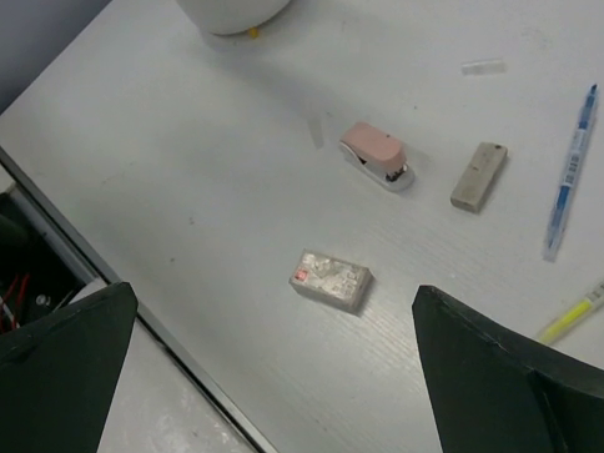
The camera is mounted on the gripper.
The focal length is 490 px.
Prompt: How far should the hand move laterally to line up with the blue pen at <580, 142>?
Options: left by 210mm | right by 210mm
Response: right by 210mm

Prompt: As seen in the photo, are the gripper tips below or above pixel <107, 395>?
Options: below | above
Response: above

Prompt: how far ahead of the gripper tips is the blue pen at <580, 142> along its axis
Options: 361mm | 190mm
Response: 190mm

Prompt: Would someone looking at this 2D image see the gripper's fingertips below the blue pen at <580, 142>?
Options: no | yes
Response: yes

